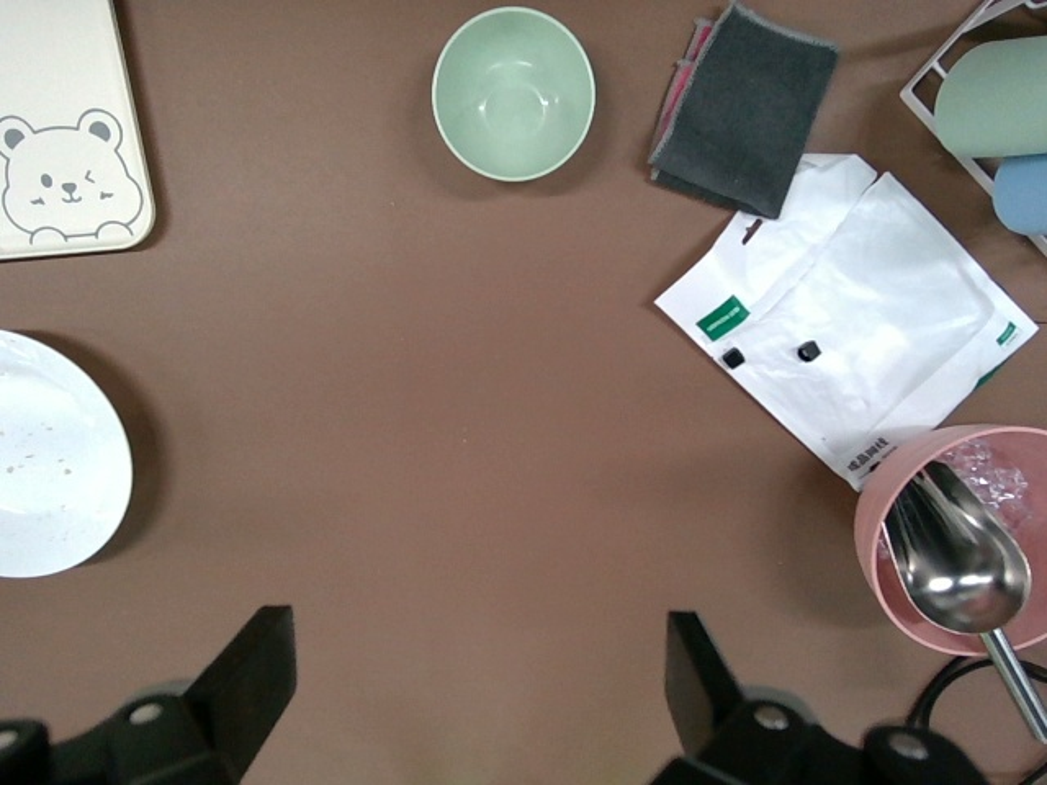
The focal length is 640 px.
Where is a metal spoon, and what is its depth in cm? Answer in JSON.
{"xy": [961, 565], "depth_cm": 53.3}
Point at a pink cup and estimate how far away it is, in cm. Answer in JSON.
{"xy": [1023, 445], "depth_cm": 52.9}
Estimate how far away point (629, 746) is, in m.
0.649
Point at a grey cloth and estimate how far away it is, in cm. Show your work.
Position in the image: (728, 151)
Edge pixels: (686, 88), (806, 136)
Size in pixels = √((806 - 686)² + (136 - 88)²) = 129 px
Actual size ≈ 10.7 cm
Depth = focal length × actual size / size in pixels = 640 × 10.7 / 129 = 53.1 cm
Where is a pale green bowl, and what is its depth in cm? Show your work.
Position in the image: (514, 85)
Edge pixels: (432, 94), (594, 94)
Size in pixels = 594 - 432 = 162 px
Actual size ≈ 12.1 cm
Depth = focal length × actual size / size in pixels = 640 × 12.1 / 162 = 47.8 cm
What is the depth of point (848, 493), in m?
0.593
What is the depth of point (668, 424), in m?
0.577
